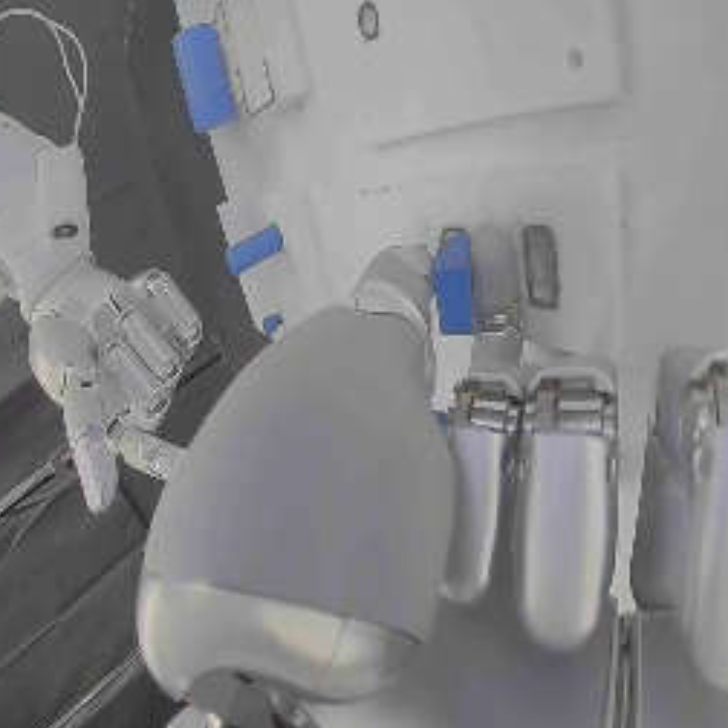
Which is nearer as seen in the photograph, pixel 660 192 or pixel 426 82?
pixel 660 192

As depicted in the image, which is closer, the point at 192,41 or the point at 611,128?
the point at 611,128

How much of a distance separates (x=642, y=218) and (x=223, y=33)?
0.758 feet

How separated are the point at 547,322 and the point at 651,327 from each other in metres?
0.033

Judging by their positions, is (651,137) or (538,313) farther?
(538,313)

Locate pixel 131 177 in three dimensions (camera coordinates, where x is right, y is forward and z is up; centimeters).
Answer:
(-52.8, 76.7, 32.2)

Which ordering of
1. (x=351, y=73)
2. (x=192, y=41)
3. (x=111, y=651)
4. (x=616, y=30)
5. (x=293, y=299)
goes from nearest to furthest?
(x=616, y=30) < (x=351, y=73) < (x=192, y=41) < (x=293, y=299) < (x=111, y=651)

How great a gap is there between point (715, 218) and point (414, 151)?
0.336ft

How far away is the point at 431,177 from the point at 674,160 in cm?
8.3

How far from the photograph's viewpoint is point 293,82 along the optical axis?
0.168 metres

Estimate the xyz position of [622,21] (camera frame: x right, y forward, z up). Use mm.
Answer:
(59, 65, 64)

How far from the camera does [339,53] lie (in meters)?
0.141

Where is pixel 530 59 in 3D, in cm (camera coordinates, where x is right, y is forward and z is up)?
(4.2, 8.3, 6.3)

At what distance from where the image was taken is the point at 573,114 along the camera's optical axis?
8.6 centimetres

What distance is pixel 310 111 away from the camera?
177mm

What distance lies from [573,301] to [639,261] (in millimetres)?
22

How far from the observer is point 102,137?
2.308 feet

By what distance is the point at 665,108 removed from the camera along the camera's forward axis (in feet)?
0.217

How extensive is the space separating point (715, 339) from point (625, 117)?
0.052 m

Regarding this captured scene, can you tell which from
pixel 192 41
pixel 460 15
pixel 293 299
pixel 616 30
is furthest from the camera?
pixel 293 299

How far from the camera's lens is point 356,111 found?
147 mm

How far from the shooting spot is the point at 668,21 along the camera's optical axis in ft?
0.187

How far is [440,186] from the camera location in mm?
128
